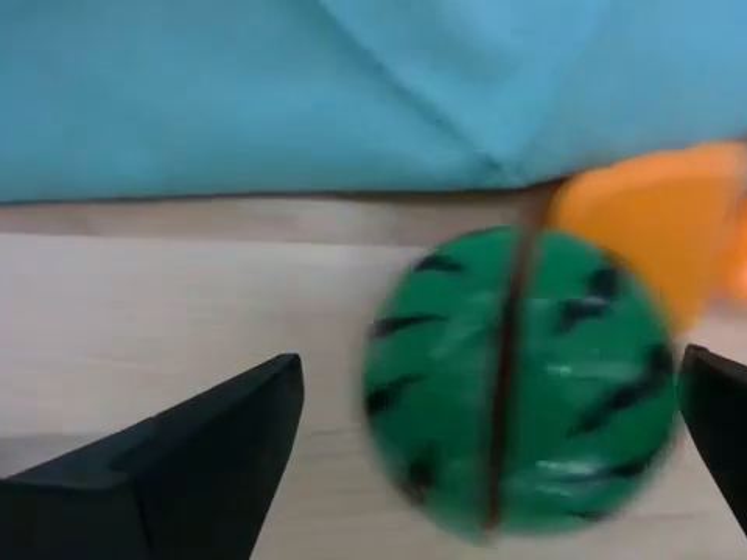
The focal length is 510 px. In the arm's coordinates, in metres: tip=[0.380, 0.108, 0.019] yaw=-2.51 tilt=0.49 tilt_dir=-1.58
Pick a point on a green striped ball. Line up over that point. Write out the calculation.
Green striped ball: pixel (514, 381)
Where the gripper would land: (487, 372)
Gap right in the picture ≈ -0.004 m
Gap up in the picture ≈ 0.001 m
Picture right, in the arm's axes = (cos(yaw), sin(yaw)) = (cos(-2.51), sin(-2.51)) = (-0.807, -0.590)
Picture up, in the arm's axes = (-sin(yaw), cos(yaw)) = (0.590, -0.807)
Move = gap right × picture right + gap up × picture up = -0.004 × (-0.807, -0.590) + 0.001 × (0.590, -0.807) = (0.004, 0.002) m
Target = tip + move = (0.380, 0.108) + (0.004, 0.002) = (0.384, 0.110) m
Length of the move = √(0.004² + 0.002²) = 0.004 m
Lined up before the move (within 0.02 m)? 0.004 < 0.02, so yes
